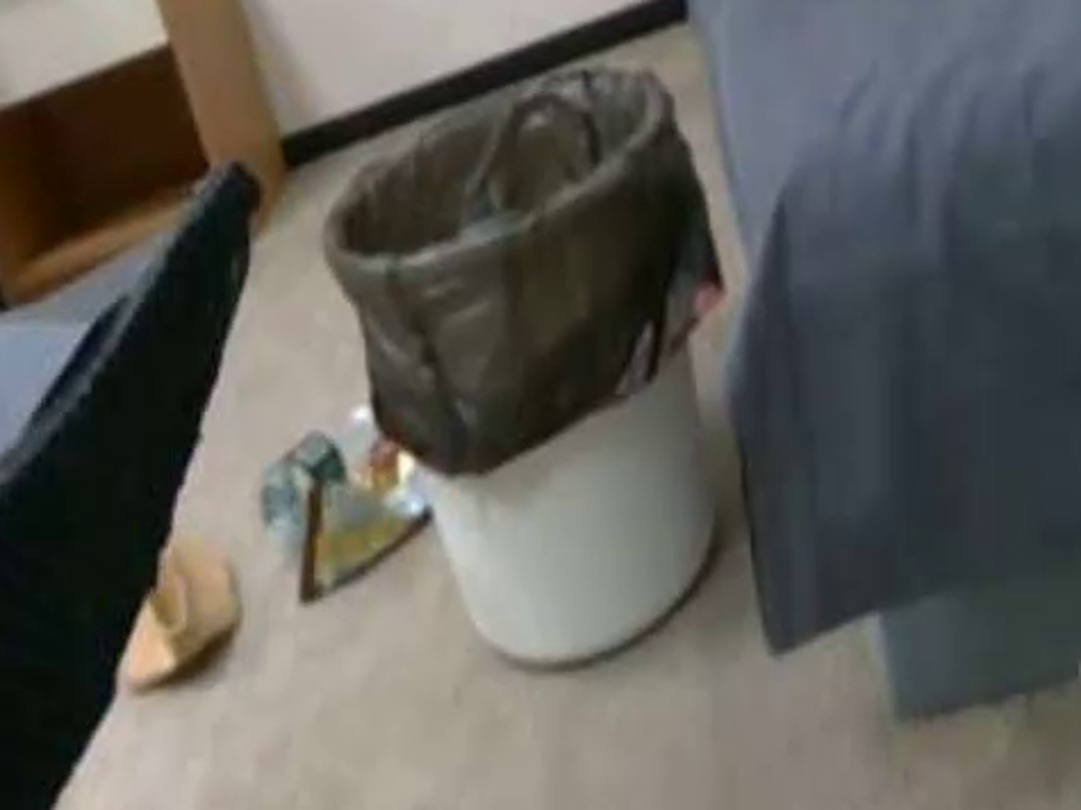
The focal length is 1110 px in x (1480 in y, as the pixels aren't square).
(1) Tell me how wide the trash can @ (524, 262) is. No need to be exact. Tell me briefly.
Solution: 0.22 meters wide.
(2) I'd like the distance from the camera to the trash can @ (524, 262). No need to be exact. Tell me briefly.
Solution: About 0.68 meters.
